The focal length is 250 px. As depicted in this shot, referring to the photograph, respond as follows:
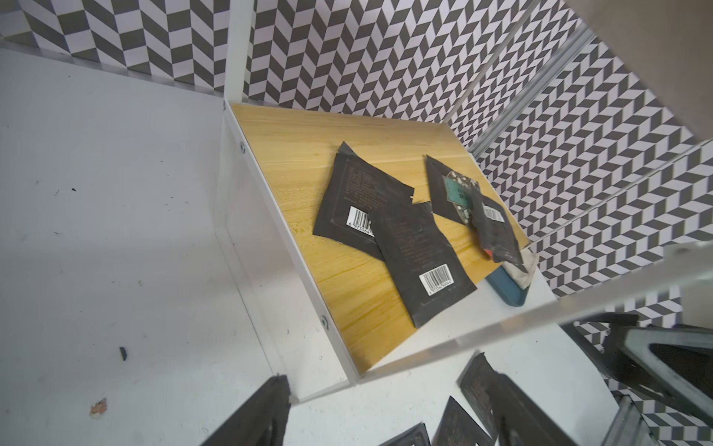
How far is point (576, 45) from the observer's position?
0.611 metres

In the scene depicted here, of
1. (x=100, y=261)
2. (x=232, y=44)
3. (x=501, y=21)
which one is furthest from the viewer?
(x=501, y=21)

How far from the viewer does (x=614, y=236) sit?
60.4 cm

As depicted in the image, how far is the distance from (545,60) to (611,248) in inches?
18.67

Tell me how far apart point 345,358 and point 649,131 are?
30.98 inches

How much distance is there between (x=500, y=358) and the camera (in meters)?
0.435

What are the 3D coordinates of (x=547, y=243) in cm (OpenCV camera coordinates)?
(50.6, 2.1, 72.1)

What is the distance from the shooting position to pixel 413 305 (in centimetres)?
18.1

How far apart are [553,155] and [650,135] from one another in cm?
18.0

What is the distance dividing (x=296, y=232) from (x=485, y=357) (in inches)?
15.59

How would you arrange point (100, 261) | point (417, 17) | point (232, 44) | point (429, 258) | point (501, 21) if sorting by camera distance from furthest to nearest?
point (501, 21) > point (417, 17) > point (100, 261) > point (429, 258) > point (232, 44)

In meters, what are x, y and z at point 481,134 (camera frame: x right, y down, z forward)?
(0.355, -0.307, 0.811)

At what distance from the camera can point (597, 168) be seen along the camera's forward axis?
617 millimetres

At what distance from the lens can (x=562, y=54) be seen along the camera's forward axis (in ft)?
2.071

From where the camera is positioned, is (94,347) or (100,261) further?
(100,261)

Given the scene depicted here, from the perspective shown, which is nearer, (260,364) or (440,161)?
(260,364)

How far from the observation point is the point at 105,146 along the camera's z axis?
0.289 metres

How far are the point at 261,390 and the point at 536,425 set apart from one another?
8.5 centimetres

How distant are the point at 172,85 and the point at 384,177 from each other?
1.286 feet

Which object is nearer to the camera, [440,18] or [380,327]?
[380,327]

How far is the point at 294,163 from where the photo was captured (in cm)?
19.0

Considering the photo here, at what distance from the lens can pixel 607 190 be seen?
0.607 meters

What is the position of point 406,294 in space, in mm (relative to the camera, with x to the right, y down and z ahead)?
(25, 41, 182)
